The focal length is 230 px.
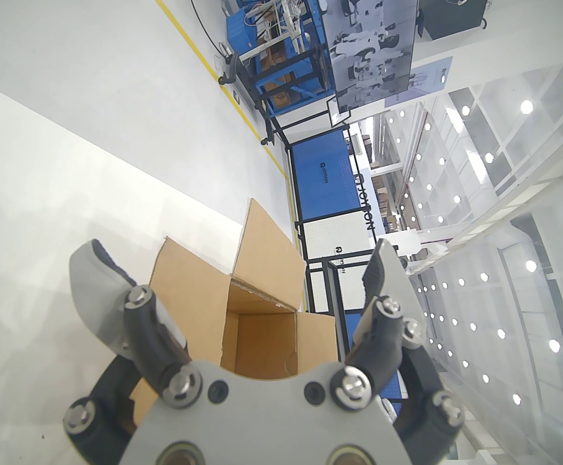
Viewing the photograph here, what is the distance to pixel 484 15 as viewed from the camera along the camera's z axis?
2.453 metres

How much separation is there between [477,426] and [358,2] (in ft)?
22.259

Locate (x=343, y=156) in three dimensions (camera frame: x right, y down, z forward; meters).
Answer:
(0.950, -1.180, 3.533)

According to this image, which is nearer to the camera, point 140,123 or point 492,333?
point 140,123

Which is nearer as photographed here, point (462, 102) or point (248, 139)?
point (248, 139)

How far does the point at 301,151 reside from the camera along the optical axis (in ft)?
12.556

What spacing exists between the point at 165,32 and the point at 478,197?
16.260 feet

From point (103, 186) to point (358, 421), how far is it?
0.387 metres

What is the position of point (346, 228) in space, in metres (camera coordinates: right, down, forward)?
(0.917, -0.053, 3.235)

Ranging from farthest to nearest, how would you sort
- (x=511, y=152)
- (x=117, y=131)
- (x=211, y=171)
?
(x=511, y=152)
(x=211, y=171)
(x=117, y=131)

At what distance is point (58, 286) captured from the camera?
0.232 metres

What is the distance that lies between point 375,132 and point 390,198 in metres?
1.575

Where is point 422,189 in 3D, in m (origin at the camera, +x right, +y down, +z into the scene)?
(3.309, -1.017, 5.386)

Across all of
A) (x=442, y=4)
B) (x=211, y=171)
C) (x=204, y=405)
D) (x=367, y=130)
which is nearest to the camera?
(x=204, y=405)

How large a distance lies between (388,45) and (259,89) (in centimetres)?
145.2

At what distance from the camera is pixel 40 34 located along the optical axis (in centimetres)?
72.4

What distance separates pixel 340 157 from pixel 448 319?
15.924ft

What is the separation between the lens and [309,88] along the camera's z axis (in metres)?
2.693

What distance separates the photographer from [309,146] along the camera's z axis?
379.4 cm

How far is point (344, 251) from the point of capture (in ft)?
10.386

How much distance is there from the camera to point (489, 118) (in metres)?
3.370

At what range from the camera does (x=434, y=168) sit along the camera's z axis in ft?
15.762

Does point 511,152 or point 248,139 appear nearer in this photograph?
point 248,139
